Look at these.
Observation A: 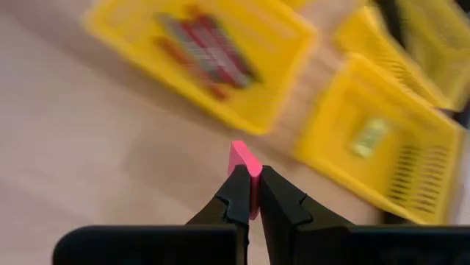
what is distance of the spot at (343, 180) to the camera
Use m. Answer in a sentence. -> The camera sees the spot at (343, 180) at a depth of 0.224 metres.
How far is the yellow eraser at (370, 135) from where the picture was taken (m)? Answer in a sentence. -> The distance from the camera to the yellow eraser at (370, 135) is 0.267 metres.
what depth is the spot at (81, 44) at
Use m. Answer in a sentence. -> The z-distance from the camera to the spot at (81, 44) is 0.217 metres.
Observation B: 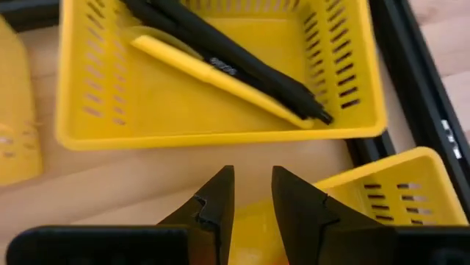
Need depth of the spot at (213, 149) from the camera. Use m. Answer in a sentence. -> Seen from the camera, the spot at (213, 149) lies at a depth of 0.165 metres.
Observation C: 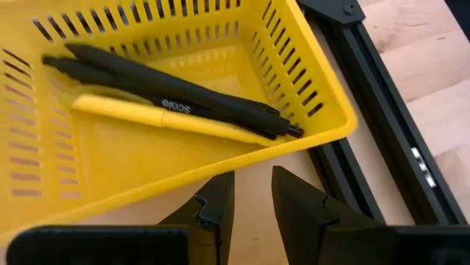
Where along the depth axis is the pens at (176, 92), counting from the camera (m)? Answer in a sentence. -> The estimated depth of the pens at (176, 92) from the camera is 0.157 metres.
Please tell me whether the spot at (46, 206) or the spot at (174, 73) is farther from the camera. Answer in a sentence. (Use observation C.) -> When the spot at (46, 206) and the spot at (174, 73) are compared by camera distance, the farther is the spot at (174, 73).
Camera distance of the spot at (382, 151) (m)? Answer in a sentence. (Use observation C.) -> The estimated depth of the spot at (382, 151) from the camera is 0.177 metres.
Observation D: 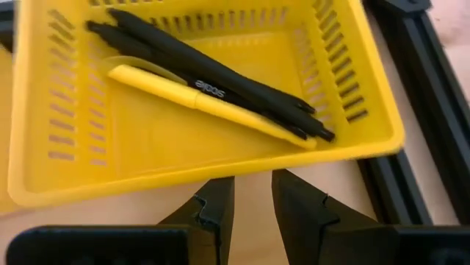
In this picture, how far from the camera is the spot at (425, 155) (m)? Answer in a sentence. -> Measured from the camera, the spot at (425, 155) is 0.162 metres away.
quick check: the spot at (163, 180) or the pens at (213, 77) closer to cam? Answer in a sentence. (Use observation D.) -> Measured from the camera, the closer of the spot at (163, 180) and the pens at (213, 77) is the spot at (163, 180).
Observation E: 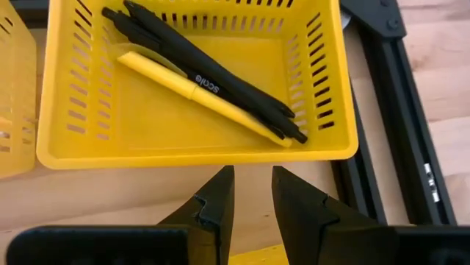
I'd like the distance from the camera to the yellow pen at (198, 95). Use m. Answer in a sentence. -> The yellow pen at (198, 95) appears at a camera distance of 0.161 metres.
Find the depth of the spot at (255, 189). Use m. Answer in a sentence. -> The spot at (255, 189) has a depth from the camera of 0.171 metres.
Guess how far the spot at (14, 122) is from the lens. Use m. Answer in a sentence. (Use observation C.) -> Seen from the camera, the spot at (14, 122) lies at a depth of 0.121 metres.
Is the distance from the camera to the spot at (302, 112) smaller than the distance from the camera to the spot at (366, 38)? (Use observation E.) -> Yes.
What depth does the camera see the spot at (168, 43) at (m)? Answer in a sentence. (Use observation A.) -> The spot at (168, 43) is at a depth of 0.231 metres.
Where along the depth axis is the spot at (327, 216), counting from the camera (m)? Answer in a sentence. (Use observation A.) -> The spot at (327, 216) has a depth from the camera of 0.063 metres.
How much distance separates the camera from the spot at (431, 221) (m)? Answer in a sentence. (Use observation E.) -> In camera coordinates, the spot at (431, 221) has a depth of 0.167 metres.
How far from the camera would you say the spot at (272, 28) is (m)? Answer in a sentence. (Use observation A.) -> The camera is separated from the spot at (272, 28) by 0.228 metres.
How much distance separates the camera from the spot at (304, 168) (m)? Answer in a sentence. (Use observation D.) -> Along the camera's viewing axis, the spot at (304, 168) is 0.155 metres out.
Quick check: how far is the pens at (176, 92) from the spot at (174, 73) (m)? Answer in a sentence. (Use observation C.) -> The distance of the pens at (176, 92) from the spot at (174, 73) is about 0.027 metres.
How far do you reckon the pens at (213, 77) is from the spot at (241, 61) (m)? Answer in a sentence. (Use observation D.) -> A string stretched from the pens at (213, 77) to the spot at (241, 61) would measure 0.035 metres.
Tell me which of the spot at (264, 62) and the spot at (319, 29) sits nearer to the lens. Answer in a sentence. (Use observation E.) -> Out of the spot at (264, 62) and the spot at (319, 29), closest to the camera is the spot at (319, 29).
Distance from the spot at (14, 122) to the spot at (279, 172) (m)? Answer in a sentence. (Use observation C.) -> The actual distance between the spot at (279, 172) and the spot at (14, 122) is close to 0.134 metres.
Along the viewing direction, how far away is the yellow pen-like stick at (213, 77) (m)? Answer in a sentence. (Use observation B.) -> From where the picture was taken, the yellow pen-like stick at (213, 77) is about 0.155 metres away.
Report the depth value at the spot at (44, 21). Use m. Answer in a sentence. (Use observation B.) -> Seen from the camera, the spot at (44, 21) lies at a depth of 0.161 metres.
